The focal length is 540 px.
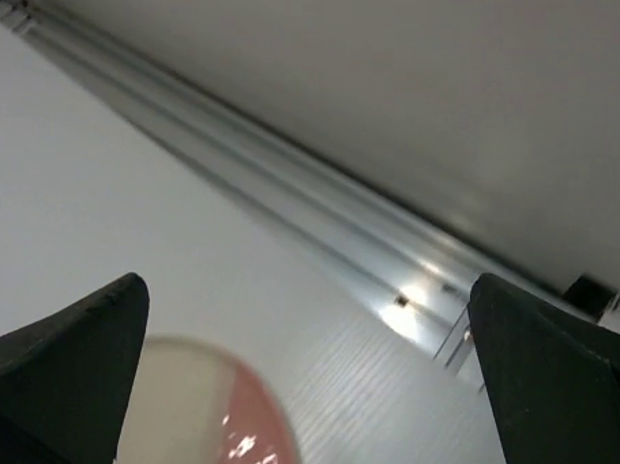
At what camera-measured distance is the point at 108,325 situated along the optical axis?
0.400 ft

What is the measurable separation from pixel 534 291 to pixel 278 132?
26.9 centimetres

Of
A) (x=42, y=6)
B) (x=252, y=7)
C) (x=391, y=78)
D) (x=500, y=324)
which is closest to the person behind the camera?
(x=500, y=324)

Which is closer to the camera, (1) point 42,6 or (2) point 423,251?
(2) point 423,251

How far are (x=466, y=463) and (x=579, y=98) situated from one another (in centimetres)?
24.4

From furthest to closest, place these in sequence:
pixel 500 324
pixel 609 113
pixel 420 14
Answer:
pixel 420 14 → pixel 609 113 → pixel 500 324

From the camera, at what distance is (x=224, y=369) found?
0.396 metres

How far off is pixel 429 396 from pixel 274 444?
0.113 m

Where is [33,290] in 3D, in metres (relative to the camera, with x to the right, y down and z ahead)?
(-0.229, 0.048, 0.445)

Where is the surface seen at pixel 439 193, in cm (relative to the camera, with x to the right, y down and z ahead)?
(10.4, -3.1, 43.0)

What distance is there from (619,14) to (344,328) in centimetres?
27.2

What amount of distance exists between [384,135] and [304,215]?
0.330 ft

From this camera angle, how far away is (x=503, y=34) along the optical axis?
0.259 m

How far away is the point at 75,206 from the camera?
474 millimetres

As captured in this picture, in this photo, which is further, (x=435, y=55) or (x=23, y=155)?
(x=23, y=155)

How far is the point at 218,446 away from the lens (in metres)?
0.379

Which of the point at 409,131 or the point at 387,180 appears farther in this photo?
the point at 387,180

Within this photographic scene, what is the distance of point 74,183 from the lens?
1.589 feet

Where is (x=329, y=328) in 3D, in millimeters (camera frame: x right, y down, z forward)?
(14, 72, 408)

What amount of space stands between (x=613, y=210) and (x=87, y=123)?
450mm

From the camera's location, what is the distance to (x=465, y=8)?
0.855 feet

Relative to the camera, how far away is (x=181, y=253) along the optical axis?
44.5 centimetres

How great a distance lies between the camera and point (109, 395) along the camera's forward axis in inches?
4.82
